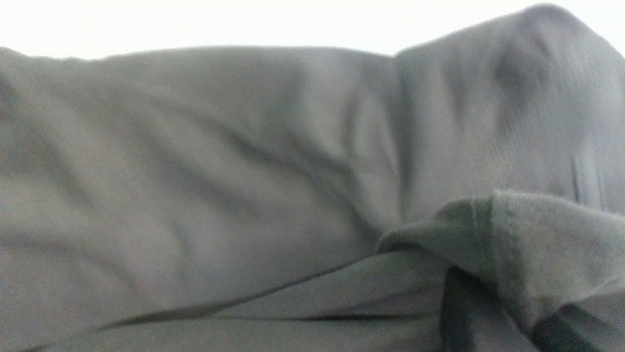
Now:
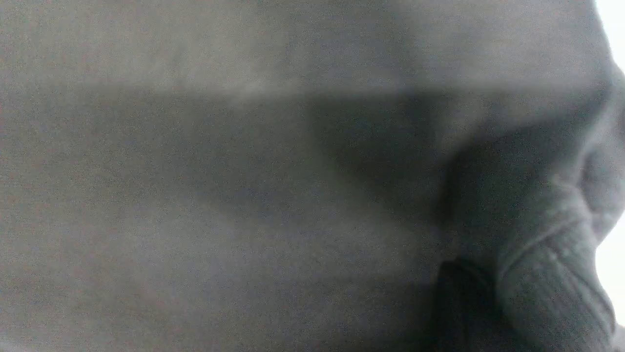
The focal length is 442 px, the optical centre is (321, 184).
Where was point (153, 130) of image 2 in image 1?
[262, 166]
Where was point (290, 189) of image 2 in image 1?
[355, 180]
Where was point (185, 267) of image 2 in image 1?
[301, 251]
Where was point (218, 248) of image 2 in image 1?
[319, 233]
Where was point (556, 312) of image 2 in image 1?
on the gripper
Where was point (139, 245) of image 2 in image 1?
[270, 244]
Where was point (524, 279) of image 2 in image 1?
on the gripper
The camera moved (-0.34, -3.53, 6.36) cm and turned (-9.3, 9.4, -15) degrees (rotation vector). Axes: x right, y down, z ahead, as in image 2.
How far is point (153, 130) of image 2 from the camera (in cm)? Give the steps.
In image 1: (262, 166)
Lens distortion: small
Corrected for the turn = (262, 166) rotated by (9.3, -9.4, 15) degrees = (201, 66)
Parallax in y = 66 - 130 = -64 px
Pixels from centre = 66 - 184 = -118 px
Depth = (focal length * move down - pixels from centre * move ahead) / parallax = (442 * (-3.53) - (-118) * 6.36) / (-64) = (-1560.26 - (-750.48)) / (-64) = -809.78 / (-64) = 12.7 cm
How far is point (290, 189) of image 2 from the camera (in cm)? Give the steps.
In image 1: (355, 180)
Lens distortion: small
Corrected for the turn = (355, 180) rotated by (9.3, -9.4, 15) degrees = (292, 108)
Parallax in y = 108 - 189 = -81 px
Pixels from centre = 108 - 184 = -76 px
Depth = (focal length * move down - pixels from centre * move ahead) / parallax = (442 * (-3.53) - (-76) * 6.36) / (-81) = (-1560.26 - (-483.36)) / (-81) = -1076.9 / (-81) = 13.3 cm
